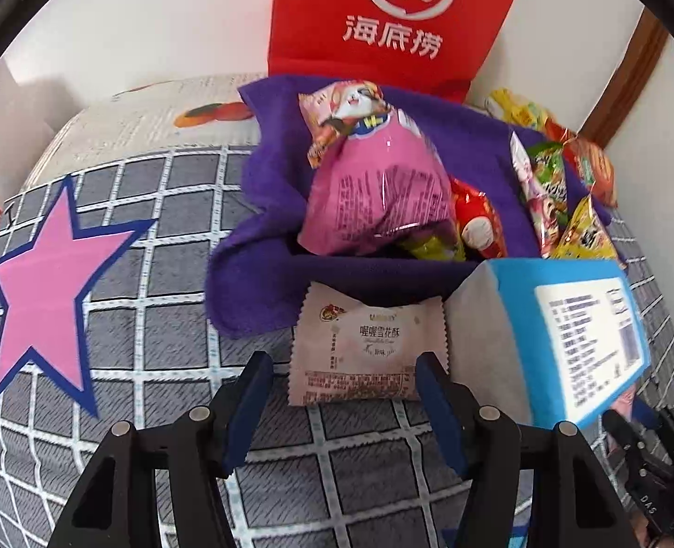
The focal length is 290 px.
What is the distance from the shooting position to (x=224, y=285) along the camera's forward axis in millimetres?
117

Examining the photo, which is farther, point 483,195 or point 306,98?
point 306,98

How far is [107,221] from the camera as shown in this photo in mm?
147

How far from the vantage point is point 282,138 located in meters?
0.16

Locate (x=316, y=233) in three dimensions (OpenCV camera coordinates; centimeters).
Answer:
(-0.8, -1.7, 11.9)

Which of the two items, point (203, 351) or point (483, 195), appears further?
point (483, 195)

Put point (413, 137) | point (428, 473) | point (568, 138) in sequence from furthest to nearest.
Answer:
point (568, 138) → point (413, 137) → point (428, 473)

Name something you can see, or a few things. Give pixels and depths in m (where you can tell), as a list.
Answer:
- purple cloth (265, 220): 0.110 m
- pale pink snack packet (367, 347): 0.118 m
- red paper bag (395, 15)

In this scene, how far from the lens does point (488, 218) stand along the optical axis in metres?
0.15

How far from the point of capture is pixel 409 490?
0.10 meters

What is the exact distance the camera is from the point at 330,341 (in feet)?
0.39

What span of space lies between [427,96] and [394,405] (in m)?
0.28

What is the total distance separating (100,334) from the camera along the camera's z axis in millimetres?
113

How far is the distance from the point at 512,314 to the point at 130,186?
24.1 centimetres

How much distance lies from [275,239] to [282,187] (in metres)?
0.03

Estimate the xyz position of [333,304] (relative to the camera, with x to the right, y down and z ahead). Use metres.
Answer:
(-0.002, 0.013, 0.123)

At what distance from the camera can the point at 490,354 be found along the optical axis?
10.3 cm
